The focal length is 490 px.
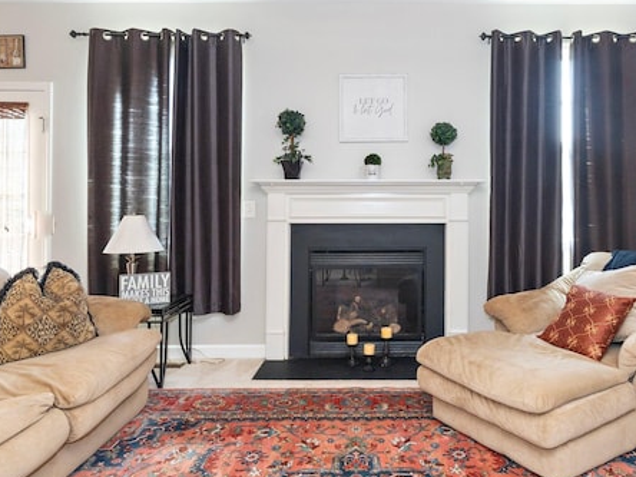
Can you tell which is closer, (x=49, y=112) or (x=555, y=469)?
(x=555, y=469)

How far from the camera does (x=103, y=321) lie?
280 cm

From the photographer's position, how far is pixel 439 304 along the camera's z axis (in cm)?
360

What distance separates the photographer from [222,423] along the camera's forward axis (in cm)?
263

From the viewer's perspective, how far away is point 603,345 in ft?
7.47

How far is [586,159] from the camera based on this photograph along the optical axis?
3352mm

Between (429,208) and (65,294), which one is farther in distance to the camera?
(429,208)

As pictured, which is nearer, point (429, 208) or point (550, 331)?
point (550, 331)

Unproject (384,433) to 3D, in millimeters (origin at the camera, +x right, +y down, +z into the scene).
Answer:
(336, 960, 2433)

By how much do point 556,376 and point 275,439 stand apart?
133 cm

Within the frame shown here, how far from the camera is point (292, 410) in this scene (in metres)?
2.75

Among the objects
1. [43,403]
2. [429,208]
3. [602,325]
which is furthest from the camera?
[429,208]

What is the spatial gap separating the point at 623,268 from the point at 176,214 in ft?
9.64

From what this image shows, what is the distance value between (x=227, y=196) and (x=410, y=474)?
7.47 ft

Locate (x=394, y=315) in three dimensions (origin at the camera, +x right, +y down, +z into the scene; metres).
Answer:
(0.59, 0.59, 3.70)

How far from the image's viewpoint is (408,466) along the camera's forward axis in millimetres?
2114

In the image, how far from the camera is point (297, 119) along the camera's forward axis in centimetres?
352

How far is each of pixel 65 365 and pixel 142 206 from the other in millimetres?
1700

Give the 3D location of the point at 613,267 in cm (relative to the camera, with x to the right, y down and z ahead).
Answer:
(174, 17, 273)

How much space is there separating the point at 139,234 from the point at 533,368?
2.48 m

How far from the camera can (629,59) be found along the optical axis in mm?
3302

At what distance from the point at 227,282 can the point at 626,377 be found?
258cm

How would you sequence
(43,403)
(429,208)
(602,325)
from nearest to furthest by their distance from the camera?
(43,403)
(602,325)
(429,208)
